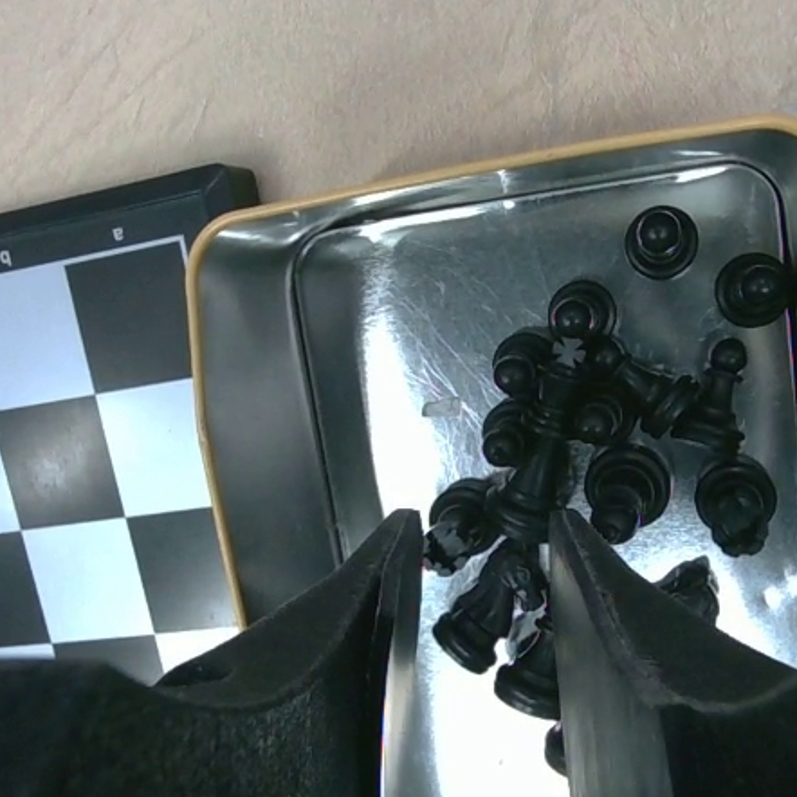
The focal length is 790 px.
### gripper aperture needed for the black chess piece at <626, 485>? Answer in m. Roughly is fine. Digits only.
0.02

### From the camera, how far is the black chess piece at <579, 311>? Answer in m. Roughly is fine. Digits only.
0.17

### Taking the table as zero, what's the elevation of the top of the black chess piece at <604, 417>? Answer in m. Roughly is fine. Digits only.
0.02

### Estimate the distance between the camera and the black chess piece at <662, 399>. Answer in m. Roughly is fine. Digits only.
0.17

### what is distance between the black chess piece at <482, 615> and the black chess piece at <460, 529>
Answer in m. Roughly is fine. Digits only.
0.02

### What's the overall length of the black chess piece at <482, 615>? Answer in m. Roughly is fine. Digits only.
0.02

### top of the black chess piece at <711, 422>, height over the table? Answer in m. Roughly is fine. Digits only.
0.02

